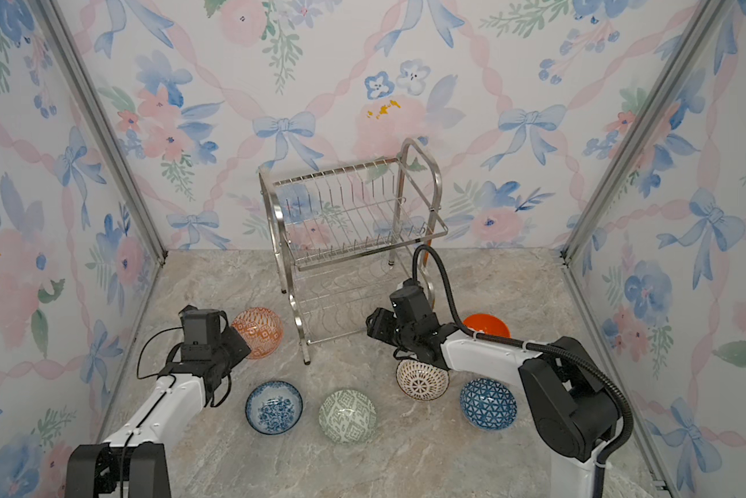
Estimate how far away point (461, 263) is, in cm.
120.6
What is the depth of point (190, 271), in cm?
119.3
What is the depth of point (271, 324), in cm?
95.1
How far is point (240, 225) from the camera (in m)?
1.195
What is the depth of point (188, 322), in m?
0.695
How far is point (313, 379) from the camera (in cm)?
97.9
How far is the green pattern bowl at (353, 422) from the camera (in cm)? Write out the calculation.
Edge pixels: (353, 395), (353, 450)
Real size ≈ 11.1 cm
Apparent size = 450 - 395 = 55 px
Focal length ≈ 430 px
Depth = focal length × real size / apparent size = 430 × 11.1 / 55 = 86.8 cm
